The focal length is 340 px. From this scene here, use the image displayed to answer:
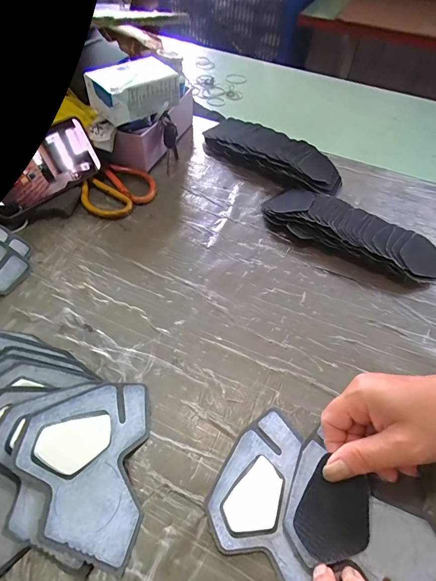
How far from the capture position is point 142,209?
1.503 ft

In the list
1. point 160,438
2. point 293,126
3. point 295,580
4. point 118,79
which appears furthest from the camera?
point 293,126

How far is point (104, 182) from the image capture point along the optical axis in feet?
1.552

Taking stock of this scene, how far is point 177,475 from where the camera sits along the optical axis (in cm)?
27.5

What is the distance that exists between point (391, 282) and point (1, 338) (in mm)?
406

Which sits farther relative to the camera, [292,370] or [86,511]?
[292,370]

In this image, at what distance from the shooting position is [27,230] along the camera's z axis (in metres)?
0.422

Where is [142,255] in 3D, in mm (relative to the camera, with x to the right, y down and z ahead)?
(-93, -43, 413)

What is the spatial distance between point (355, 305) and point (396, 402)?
0.518 feet

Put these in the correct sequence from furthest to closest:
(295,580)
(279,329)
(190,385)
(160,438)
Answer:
(279,329)
(190,385)
(160,438)
(295,580)

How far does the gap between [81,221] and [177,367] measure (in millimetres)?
240

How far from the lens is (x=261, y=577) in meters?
0.237

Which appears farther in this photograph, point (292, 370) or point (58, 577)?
point (292, 370)

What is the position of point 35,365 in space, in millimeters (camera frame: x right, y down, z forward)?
(-140, 57, 259)

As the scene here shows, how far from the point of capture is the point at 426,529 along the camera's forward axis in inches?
10.00

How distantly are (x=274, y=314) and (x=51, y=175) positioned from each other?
329mm

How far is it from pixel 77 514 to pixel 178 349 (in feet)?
0.507

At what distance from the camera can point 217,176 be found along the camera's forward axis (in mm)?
504

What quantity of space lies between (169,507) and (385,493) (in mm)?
171

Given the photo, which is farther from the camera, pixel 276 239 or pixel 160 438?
pixel 276 239

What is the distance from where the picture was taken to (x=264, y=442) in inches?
11.39

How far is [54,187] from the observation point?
0.428m

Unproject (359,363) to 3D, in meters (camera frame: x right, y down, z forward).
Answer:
(0.144, 0.074, 0.341)
